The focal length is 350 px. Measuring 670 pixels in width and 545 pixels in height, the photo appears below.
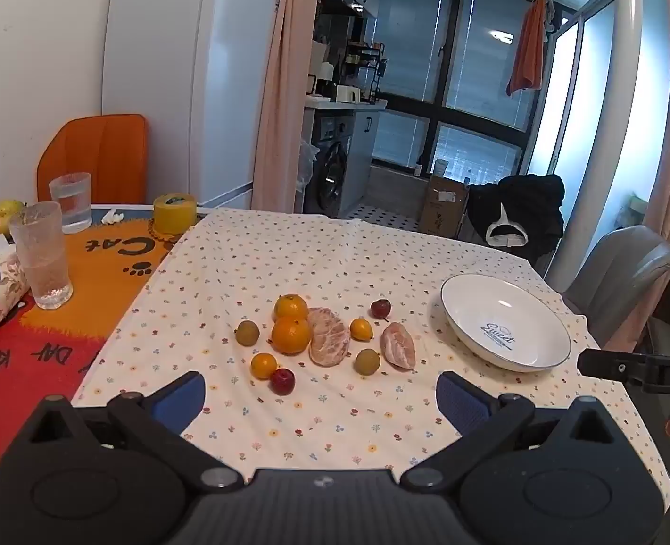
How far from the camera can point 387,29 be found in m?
2.521

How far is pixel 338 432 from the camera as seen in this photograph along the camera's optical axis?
0.290 metres

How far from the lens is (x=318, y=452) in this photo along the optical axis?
269 mm

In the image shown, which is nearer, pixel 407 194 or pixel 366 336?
pixel 366 336

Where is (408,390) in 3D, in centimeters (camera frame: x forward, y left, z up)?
(34.5, -7.7, -12.2)

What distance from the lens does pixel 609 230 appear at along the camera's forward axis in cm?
117.6

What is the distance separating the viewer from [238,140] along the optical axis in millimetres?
1162

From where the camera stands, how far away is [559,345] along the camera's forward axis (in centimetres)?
41.4

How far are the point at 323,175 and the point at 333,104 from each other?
0.427m

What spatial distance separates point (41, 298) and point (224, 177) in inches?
35.86

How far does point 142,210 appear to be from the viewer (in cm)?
63.5

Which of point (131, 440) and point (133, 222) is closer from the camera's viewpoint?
point (131, 440)

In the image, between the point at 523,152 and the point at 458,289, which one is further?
the point at 523,152

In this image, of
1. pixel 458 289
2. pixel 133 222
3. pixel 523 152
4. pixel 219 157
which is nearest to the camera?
pixel 458 289

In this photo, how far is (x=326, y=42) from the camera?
8.109ft

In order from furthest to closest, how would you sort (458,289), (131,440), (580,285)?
(580,285), (458,289), (131,440)

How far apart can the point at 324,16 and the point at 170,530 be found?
10.394 feet

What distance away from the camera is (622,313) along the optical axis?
87.7 centimetres

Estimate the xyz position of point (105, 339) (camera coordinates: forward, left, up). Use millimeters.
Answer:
(333, 260, -73)

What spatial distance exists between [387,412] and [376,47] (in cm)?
302.3

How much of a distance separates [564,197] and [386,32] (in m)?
2.160

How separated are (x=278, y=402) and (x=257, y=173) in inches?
46.49

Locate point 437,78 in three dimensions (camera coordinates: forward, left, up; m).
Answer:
(2.533, -0.866, 1.634)
